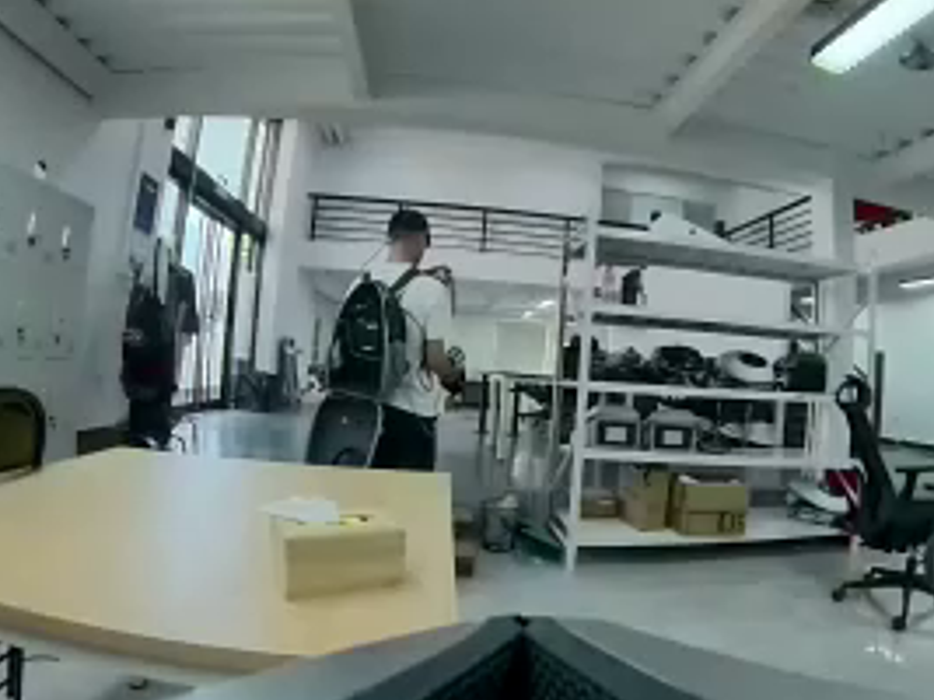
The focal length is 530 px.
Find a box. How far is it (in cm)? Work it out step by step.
Position in the image: (355, 551)
Edge pixels: (282, 560), (403, 542)
Apparent span = √((403 - 282)² + (560 - 542)²) = 122 px
True span ≈ 15.6 cm
Distance = focal length × true span / apparent span = 530 × 15.6 / 122 = 67.8 cm
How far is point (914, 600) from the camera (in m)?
2.228
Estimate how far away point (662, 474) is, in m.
2.882
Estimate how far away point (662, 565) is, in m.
2.823
